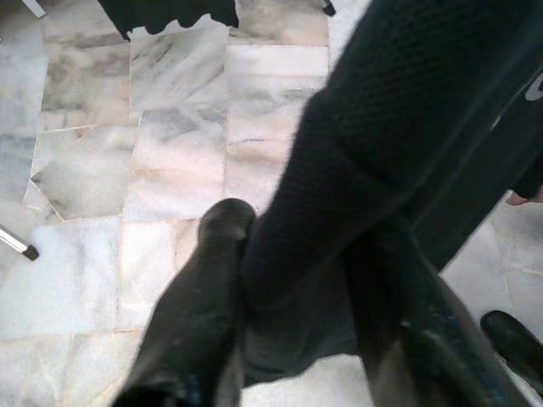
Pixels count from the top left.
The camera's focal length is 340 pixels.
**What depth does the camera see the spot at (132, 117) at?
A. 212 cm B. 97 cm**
B

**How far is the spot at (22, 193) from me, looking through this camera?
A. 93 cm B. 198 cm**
A

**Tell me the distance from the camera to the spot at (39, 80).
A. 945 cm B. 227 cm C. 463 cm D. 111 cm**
D

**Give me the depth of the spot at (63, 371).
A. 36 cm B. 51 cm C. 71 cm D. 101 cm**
C

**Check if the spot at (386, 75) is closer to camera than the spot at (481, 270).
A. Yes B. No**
A

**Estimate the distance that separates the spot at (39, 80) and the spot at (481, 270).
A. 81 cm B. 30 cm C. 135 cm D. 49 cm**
C

